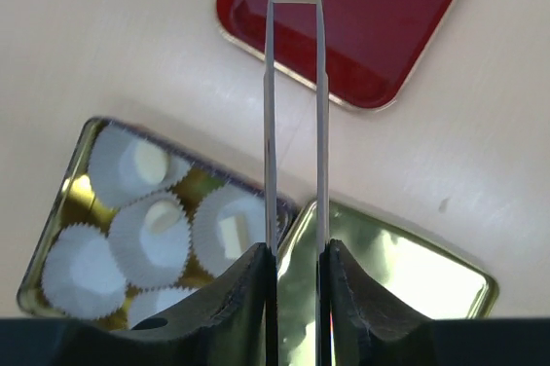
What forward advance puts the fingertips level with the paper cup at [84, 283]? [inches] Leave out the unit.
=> 2.9
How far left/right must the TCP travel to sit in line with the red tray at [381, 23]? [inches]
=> right: 2.5
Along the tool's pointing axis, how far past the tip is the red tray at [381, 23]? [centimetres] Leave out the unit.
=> 23.1
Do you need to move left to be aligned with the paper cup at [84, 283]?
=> yep
